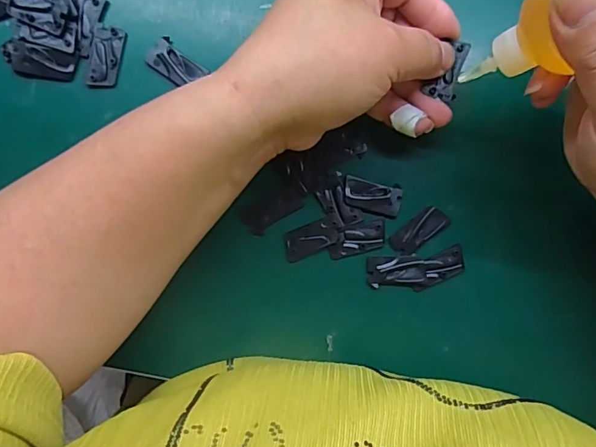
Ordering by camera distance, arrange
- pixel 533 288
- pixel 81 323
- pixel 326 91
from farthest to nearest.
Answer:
pixel 533 288, pixel 81 323, pixel 326 91

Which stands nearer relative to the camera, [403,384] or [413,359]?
[403,384]

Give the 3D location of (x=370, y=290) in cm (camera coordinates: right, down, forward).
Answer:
(4.3, 4.0, 28.6)

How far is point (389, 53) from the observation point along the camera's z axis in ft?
0.688

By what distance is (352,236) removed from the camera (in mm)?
284

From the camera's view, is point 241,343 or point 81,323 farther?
point 241,343

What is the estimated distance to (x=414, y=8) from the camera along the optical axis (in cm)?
24.5

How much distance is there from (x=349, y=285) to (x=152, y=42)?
179 millimetres

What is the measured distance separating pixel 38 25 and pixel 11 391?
195 millimetres

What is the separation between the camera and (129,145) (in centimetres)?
21.1

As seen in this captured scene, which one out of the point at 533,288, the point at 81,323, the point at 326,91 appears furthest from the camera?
the point at 533,288

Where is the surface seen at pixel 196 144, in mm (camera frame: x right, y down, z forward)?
(-43, -33, 208)

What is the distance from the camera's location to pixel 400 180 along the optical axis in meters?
0.284

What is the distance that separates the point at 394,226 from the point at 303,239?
54mm

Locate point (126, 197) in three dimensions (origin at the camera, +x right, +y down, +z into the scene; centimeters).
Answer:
(-7.4, -1.1, 21.3)

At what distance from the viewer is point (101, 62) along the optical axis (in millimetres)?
282

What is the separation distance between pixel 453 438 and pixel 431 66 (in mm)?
169

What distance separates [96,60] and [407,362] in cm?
25.1

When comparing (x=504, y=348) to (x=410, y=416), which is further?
(x=504, y=348)

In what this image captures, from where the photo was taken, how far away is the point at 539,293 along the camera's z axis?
27.7cm

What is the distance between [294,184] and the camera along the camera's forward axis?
0.284 metres

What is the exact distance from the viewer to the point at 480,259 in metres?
0.283

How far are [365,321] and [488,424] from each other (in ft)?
0.319
